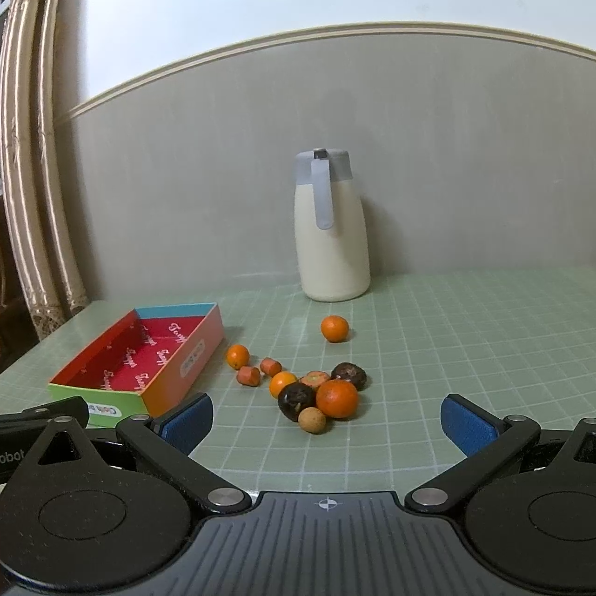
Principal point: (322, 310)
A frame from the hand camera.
- Compute the position of the grey lid relative to the camera in mm. Axis convention: x right, y down, z forward.
= (23, -234, 546)
- What would the coordinates of the cream thermos jug be in the camera's reference frame (x right, y down, z forward), in mm?
= (5, -138, 517)
